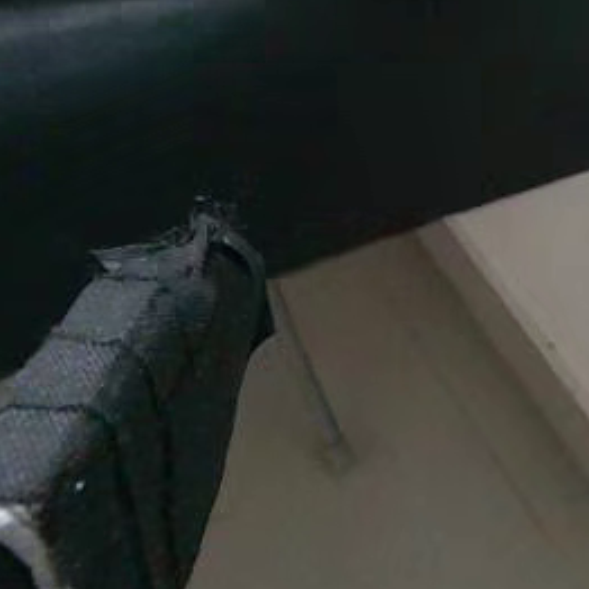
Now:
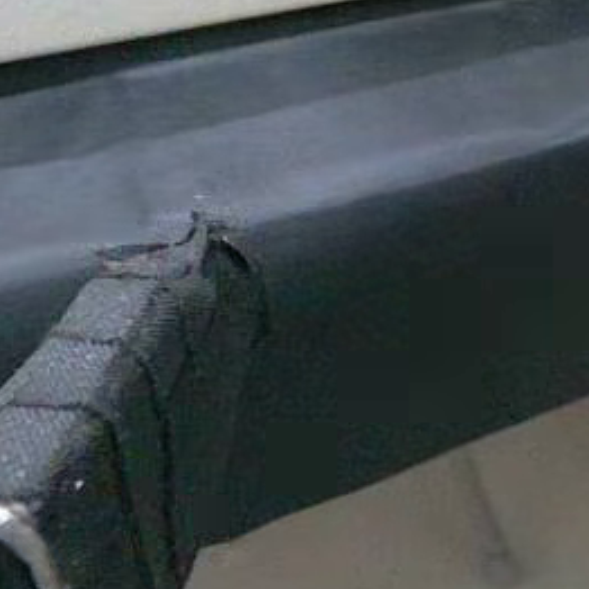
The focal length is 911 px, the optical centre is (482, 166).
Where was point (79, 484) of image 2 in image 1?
on the gripper
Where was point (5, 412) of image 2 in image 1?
on the gripper
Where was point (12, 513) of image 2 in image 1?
on the gripper
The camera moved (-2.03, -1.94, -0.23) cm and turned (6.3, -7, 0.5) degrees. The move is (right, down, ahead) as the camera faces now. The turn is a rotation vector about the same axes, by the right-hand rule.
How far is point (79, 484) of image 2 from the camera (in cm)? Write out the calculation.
Same point in image 1: it moves with the camera, so can't triangulate
Depth: about 6.4 cm
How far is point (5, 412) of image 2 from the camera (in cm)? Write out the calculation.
Same point in image 1: it moves with the camera, so can't triangulate
Depth: about 6.7 cm
